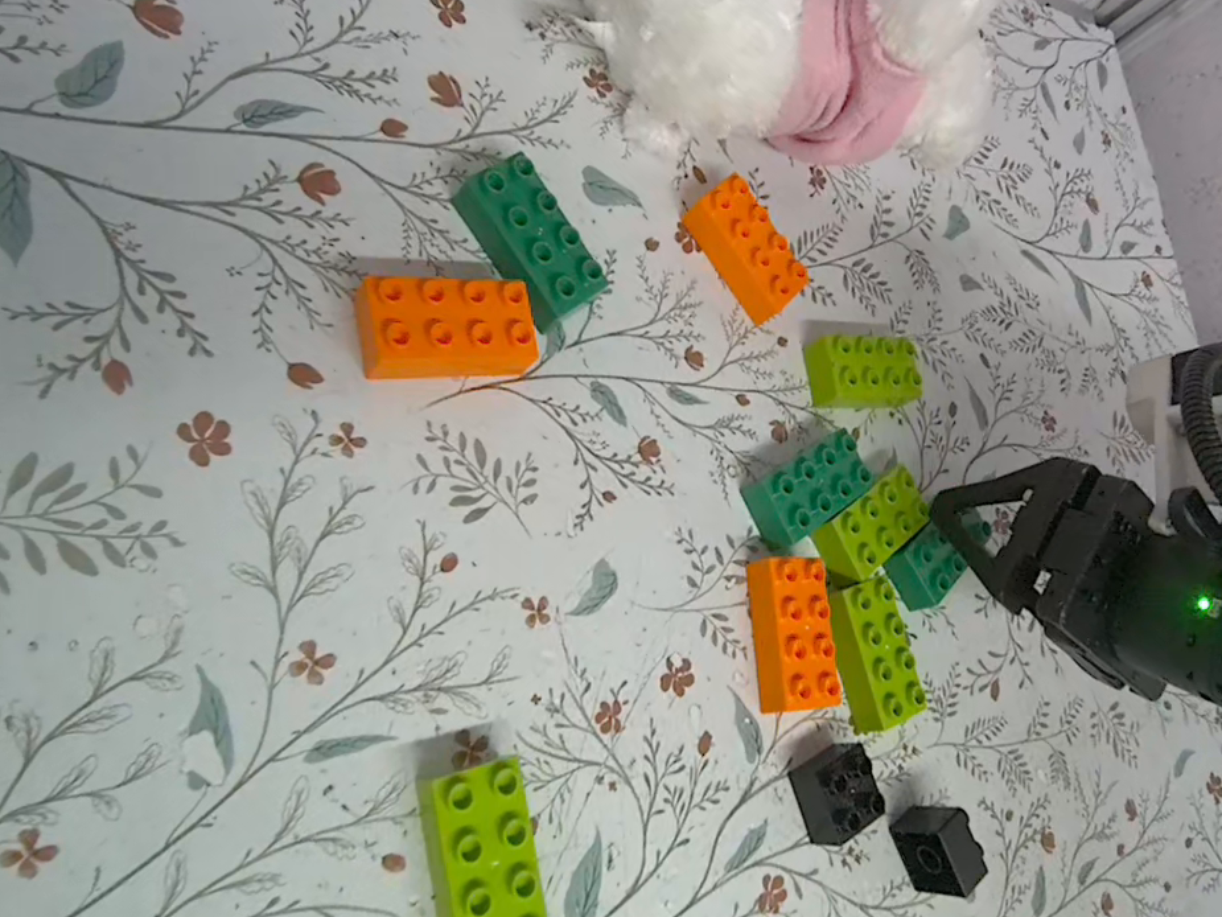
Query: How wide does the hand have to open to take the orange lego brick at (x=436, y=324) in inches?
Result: 1.4 inches.
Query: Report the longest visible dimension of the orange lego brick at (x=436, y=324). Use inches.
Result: 2.5 inches.
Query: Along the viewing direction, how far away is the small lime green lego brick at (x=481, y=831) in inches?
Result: 12.0 inches.
